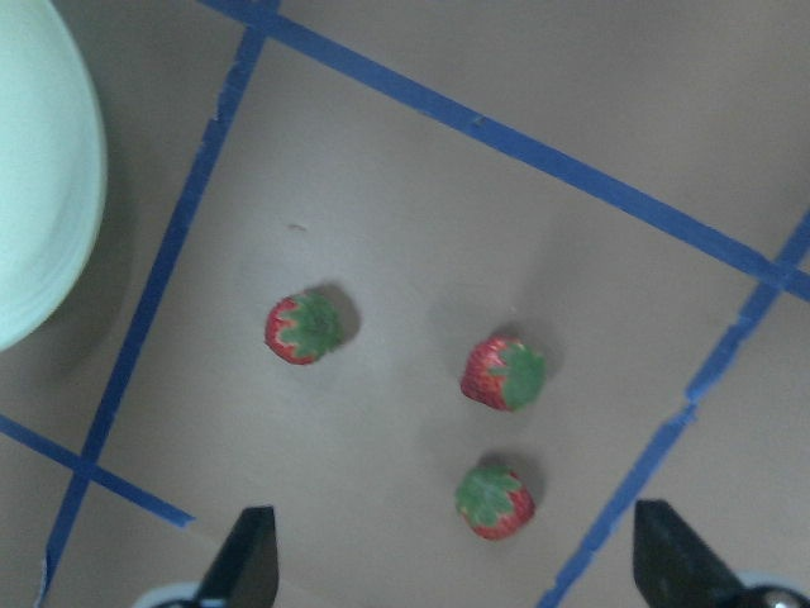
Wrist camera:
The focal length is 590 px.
the strawberry at (504,374) grip opening:
3 centimetres
the strawberry at (504,374) camera depth:
23 centimetres
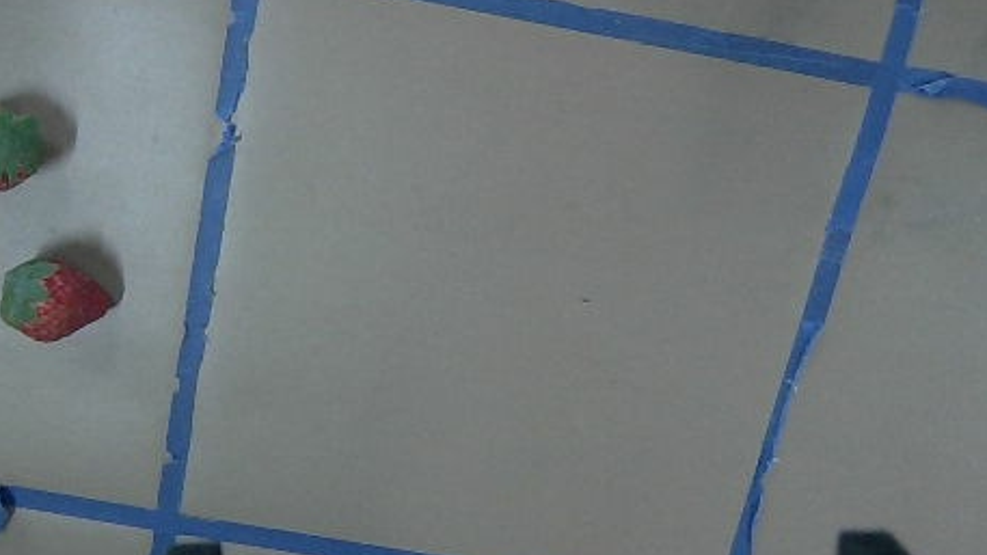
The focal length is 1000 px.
the strawberry at (52,299) camera depth:
37 centimetres
